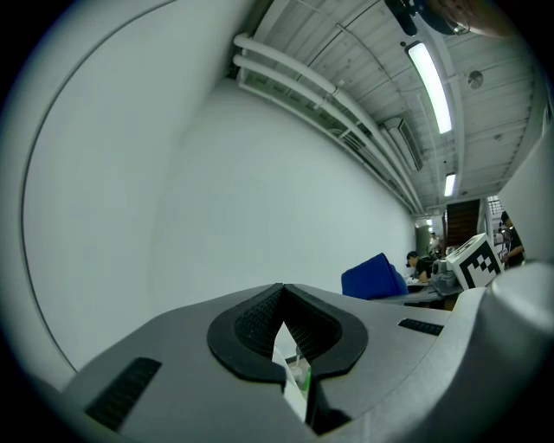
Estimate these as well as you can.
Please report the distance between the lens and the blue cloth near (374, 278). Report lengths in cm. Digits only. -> 15.3
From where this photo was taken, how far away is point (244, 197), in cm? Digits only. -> 91.2
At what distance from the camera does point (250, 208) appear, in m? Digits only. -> 0.926
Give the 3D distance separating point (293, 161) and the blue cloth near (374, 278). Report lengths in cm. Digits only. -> 120.9
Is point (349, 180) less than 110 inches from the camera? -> yes
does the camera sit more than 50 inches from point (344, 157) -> yes
